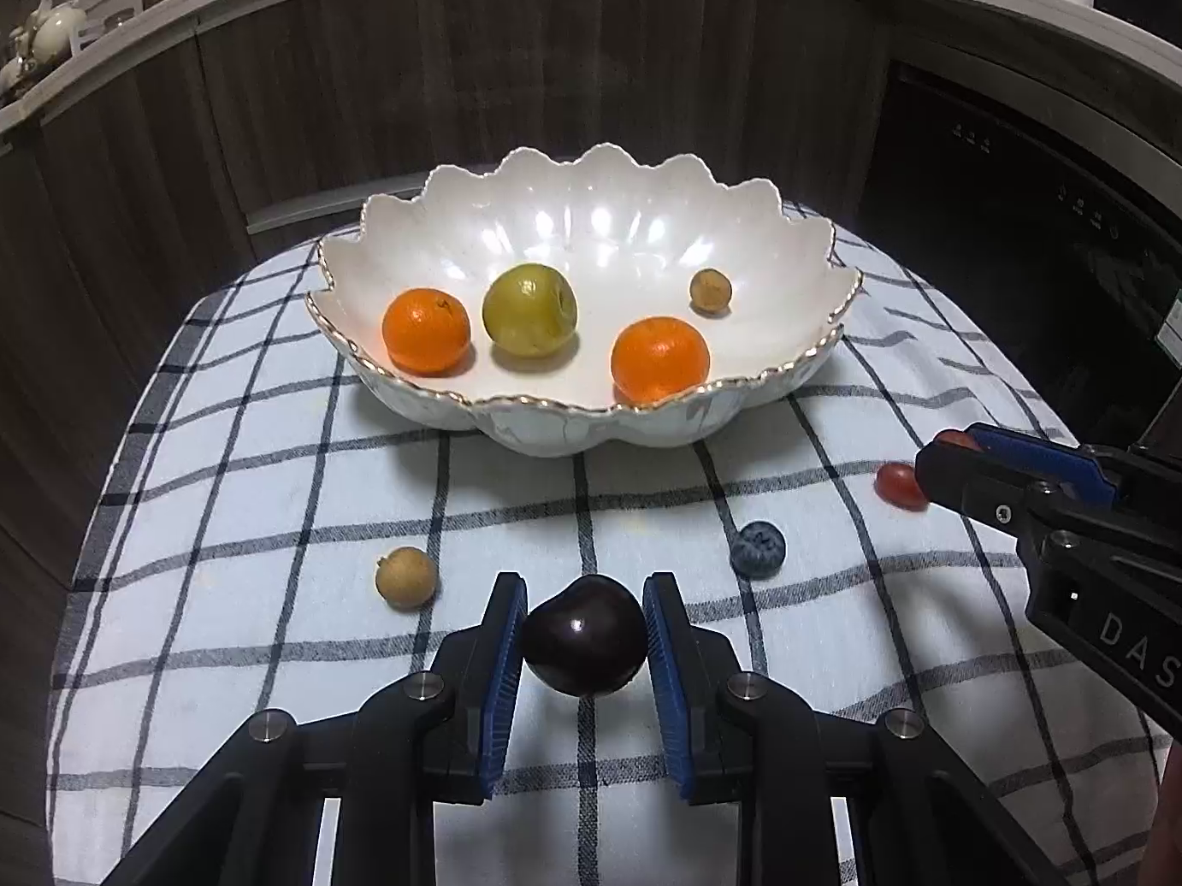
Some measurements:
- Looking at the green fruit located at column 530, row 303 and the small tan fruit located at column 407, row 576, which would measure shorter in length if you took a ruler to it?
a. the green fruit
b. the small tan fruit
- b
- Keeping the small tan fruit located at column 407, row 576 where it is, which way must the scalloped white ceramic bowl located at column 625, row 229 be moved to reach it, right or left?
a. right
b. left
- b
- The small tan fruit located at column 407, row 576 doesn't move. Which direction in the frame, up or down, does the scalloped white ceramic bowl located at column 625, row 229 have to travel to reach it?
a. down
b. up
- a
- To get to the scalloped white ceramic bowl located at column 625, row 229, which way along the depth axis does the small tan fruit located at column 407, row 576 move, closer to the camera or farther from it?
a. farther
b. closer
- a
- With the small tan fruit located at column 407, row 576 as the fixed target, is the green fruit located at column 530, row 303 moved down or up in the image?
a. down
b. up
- a
